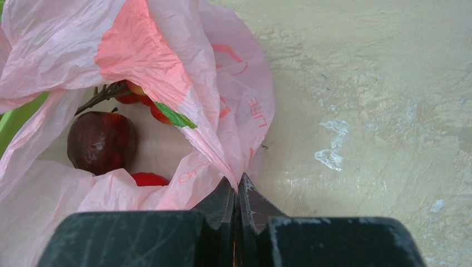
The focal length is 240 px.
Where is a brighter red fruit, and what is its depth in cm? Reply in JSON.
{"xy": [147, 179], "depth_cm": 25.8}
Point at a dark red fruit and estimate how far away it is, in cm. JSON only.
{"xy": [102, 142], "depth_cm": 27.0}
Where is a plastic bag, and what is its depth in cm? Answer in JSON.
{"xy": [139, 50], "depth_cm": 13.0}
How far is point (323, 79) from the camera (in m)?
0.295
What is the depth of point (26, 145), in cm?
19.3
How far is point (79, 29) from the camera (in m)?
0.145
